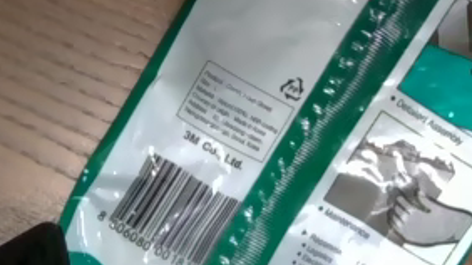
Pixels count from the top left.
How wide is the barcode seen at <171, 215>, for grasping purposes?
3.6 cm

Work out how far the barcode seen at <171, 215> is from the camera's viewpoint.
19.1 cm

